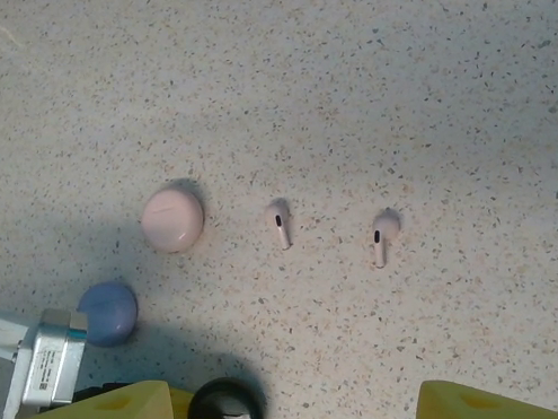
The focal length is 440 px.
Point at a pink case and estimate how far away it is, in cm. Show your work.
Position in the image: (173, 217)
Opposite edges: (173, 186), (173, 252)
Span in the image = 252 - 186 = 66 px
Actual span: about 4.8 cm
Distance = focal length * actual span / span in the image = 440 * 4.8 / 66 = 32.0 cm
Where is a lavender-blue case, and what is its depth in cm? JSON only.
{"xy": [107, 311], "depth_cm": 32.4}
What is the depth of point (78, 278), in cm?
36.6
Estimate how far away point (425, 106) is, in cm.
29.0
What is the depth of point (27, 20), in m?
0.450
